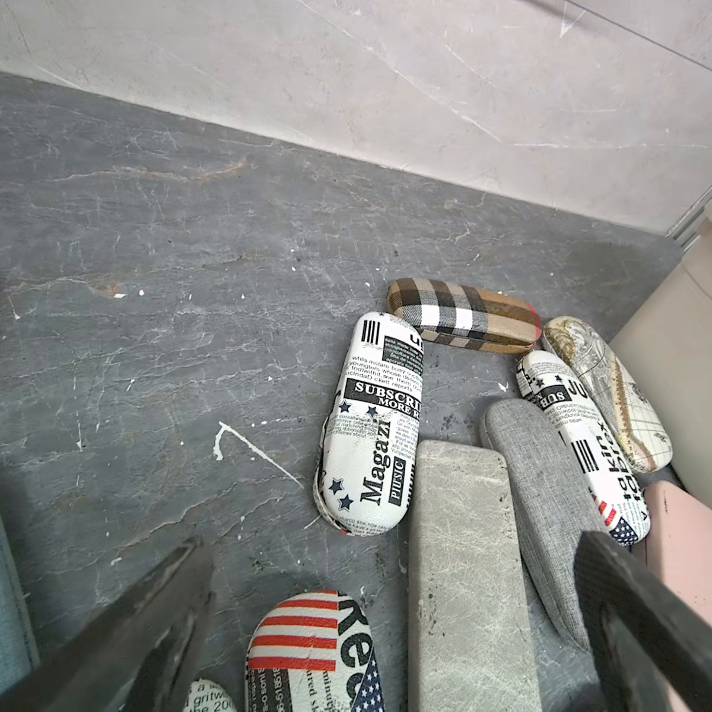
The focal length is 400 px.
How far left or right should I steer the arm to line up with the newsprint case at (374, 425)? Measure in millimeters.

15 millimeters left.

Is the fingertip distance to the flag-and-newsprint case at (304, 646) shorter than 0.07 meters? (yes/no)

No.

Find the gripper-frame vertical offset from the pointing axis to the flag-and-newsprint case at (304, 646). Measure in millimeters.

112 millimeters down.

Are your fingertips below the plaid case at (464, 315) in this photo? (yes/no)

Yes.

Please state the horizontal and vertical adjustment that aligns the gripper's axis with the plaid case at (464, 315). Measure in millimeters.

61 millimeters right, then 56 millimeters down.

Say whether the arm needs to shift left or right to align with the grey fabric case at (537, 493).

Right.

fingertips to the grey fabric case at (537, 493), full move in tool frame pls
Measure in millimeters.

97 millimeters right, then 124 millimeters down, then 138 millimeters forward.

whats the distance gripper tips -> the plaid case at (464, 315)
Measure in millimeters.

282 millimeters.

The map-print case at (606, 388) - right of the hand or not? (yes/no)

Yes.

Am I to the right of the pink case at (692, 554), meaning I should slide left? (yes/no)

No.

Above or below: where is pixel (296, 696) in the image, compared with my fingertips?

Below.

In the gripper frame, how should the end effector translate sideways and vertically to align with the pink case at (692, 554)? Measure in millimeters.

215 millimeters right, then 173 millimeters down.

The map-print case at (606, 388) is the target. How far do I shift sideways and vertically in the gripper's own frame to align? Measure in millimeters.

193 millimeters right, then 116 millimeters down.

